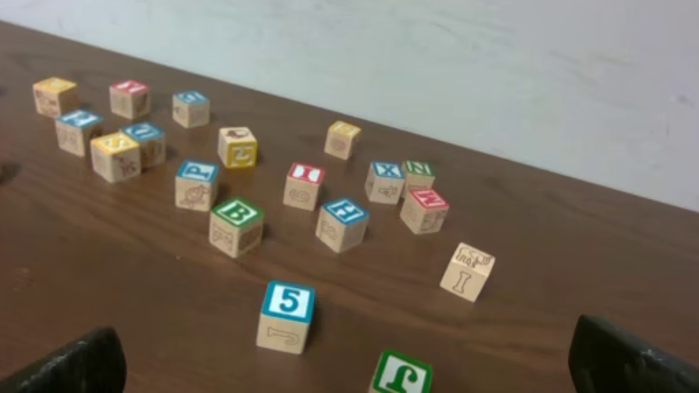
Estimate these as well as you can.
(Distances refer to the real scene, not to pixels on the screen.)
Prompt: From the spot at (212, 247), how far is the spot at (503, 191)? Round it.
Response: Approx. 13 in

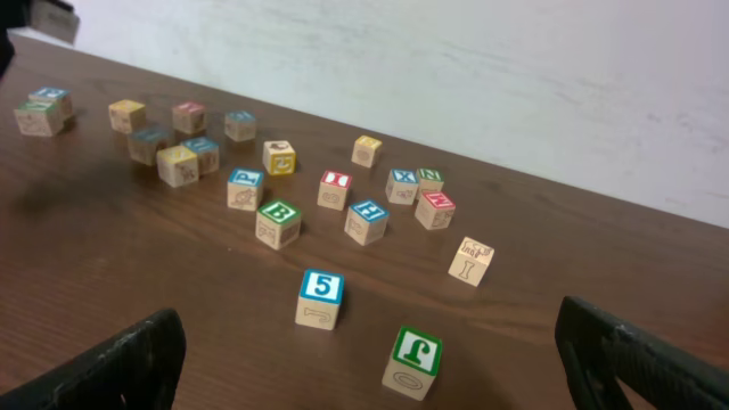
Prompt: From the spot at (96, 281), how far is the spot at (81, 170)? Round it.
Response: Approx. 7 in

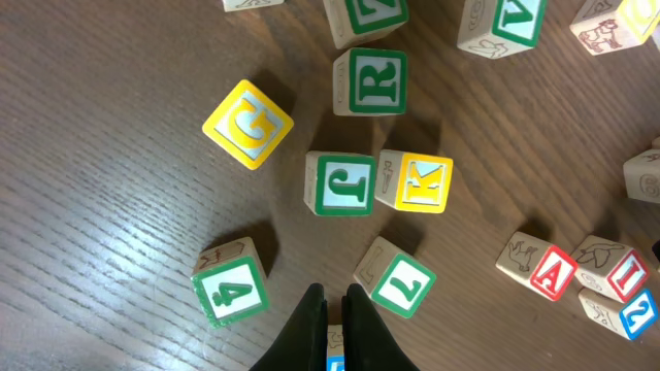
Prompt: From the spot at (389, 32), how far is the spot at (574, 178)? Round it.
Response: Approx. 7 in

